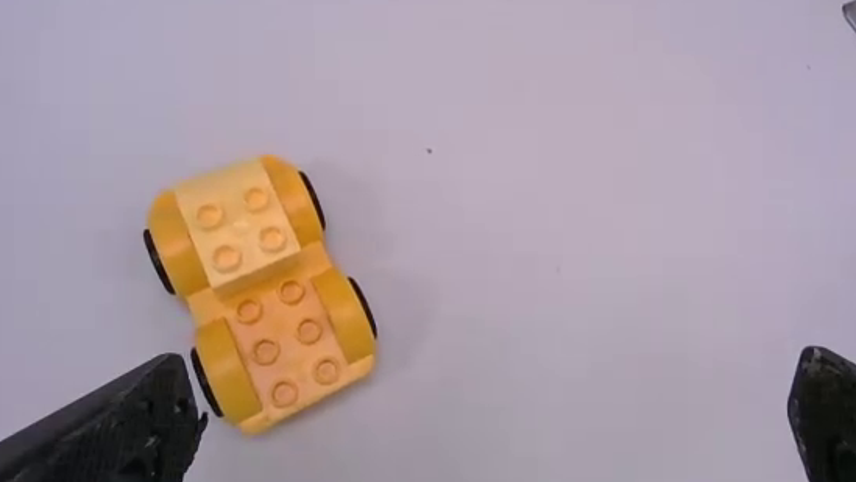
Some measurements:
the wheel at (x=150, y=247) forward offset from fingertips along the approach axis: 11.0 cm
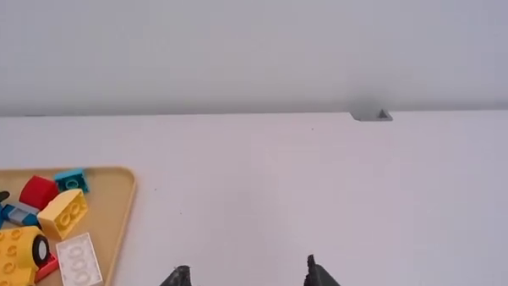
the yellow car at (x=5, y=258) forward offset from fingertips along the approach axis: 15.4 cm
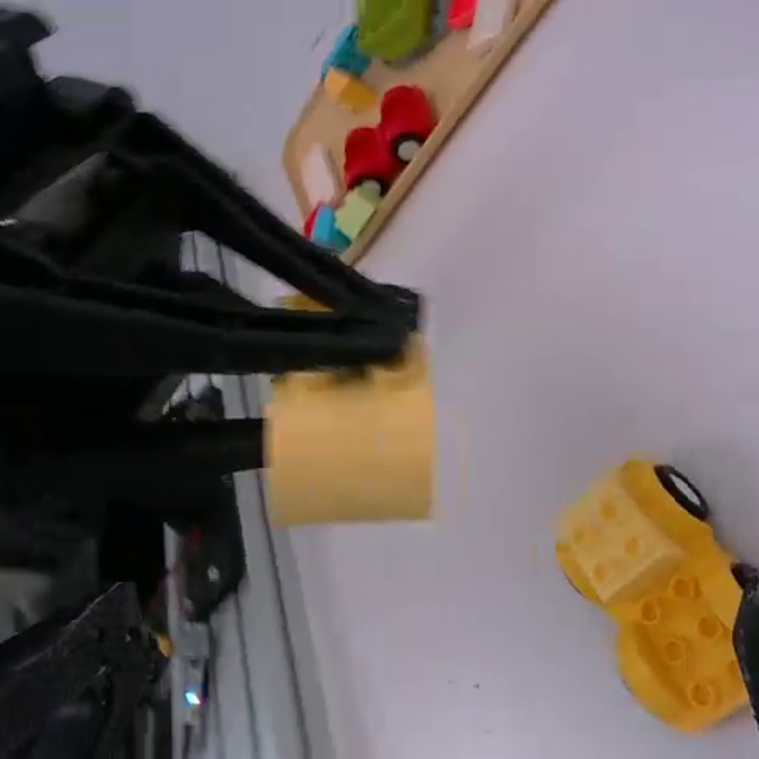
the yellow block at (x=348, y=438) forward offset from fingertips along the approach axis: 3.2 cm
